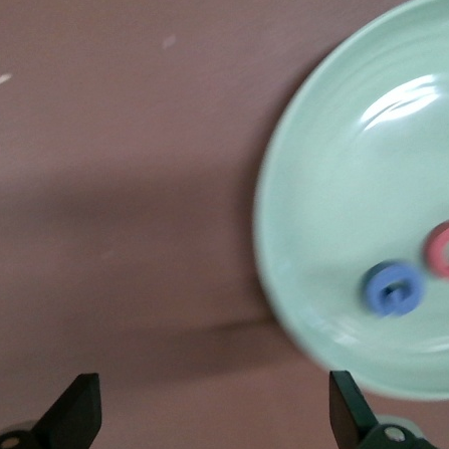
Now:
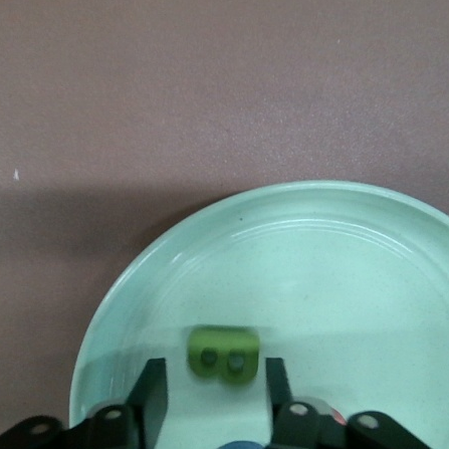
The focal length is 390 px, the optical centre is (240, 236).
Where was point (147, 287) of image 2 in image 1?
[306, 121]
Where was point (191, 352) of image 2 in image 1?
moved
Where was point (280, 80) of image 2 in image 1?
out of view
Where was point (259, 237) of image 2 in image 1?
[395, 65]
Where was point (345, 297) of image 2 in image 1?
out of view
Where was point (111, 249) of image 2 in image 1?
[261, 100]
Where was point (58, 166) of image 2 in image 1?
[207, 27]
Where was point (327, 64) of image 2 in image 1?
out of view
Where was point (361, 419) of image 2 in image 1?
on the gripper
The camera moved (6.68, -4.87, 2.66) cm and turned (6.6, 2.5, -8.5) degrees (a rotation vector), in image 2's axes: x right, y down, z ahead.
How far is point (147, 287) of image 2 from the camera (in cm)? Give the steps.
Match in image 1: (306, 121)
Lens distortion: small
With the camera's turn undone = (306, 121) rotated by (-6.6, -2.5, 8.5) degrees = (300, 178)
Parallax in x = 300 − 147 = 153 px
Pixels from centre = 300 − 240 = 60 px
Depth = (focal length × move right − pixels from centre × move ahead) ÷ parallax = (390 × 6.68 − 60 × 2.66) ÷ 153 = (2605.2 − 159.6) ÷ 153 = 2445.6 ÷ 153 = 16.0 cm
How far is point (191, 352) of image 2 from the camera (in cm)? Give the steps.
Match in image 1: it moved, so can't triangulate
Depth by eye ≈ 16.8 cm
